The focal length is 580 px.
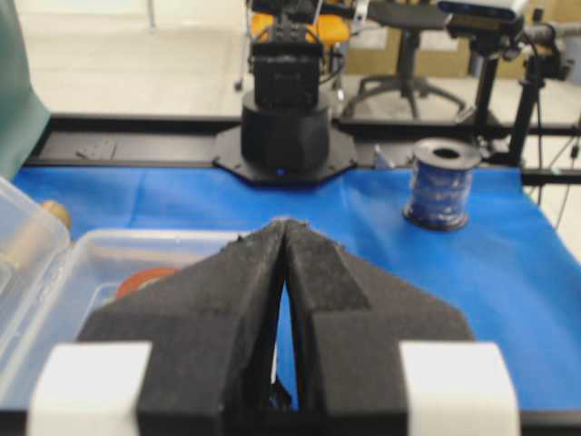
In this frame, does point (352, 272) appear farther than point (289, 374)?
No

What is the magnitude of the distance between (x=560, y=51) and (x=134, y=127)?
23.25 inches

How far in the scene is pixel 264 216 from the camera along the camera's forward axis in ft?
2.160

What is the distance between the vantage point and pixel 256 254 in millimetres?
127

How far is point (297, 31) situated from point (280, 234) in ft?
1.963

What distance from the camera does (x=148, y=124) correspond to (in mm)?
853

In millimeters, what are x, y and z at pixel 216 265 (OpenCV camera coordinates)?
(-13, 11, 119)

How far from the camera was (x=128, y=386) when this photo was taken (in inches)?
3.05

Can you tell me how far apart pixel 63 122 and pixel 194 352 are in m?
0.844

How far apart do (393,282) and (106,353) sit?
53 millimetres

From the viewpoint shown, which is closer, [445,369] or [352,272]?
[445,369]

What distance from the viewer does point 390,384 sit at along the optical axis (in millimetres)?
78

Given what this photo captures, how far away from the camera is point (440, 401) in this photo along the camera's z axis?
7.4 cm

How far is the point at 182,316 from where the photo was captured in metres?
0.092

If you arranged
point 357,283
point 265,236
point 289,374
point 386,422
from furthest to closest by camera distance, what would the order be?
point 289,374 → point 265,236 → point 357,283 → point 386,422

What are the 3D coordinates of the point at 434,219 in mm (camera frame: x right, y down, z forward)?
(174, 6, 652)

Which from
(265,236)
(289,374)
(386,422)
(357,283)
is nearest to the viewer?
(386,422)

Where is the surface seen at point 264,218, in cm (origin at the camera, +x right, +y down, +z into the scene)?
(-1.8, 0.5, 65.6)

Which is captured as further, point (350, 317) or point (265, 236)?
point (265, 236)

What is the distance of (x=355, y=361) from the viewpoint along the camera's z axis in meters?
0.086

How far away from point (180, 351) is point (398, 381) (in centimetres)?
3.3

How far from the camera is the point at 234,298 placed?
0.330 ft
